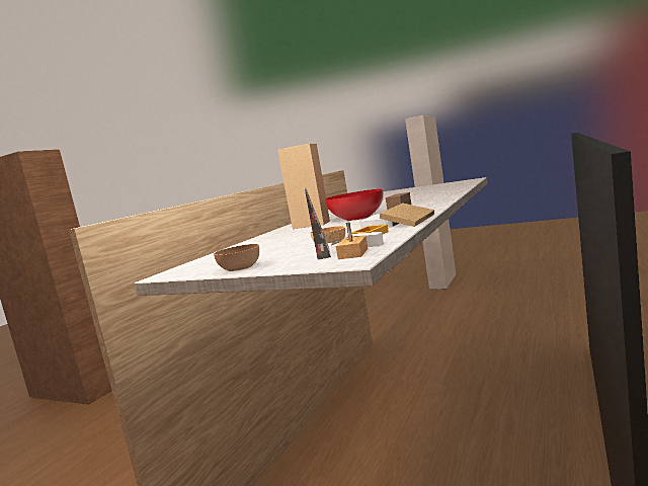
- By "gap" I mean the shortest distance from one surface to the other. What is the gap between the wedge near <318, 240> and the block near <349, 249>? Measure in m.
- approx. 0.020m
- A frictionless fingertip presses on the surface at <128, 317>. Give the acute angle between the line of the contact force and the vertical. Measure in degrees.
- approx. 90°
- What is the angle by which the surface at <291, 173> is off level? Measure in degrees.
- approx. 90°
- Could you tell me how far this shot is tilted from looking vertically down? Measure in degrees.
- approx. 81°
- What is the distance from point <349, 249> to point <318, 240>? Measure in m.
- approx. 0.070m
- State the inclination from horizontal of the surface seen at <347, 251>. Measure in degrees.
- approx. 90°
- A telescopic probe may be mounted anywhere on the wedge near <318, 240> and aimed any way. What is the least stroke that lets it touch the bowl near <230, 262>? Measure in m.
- approx. 0.114m
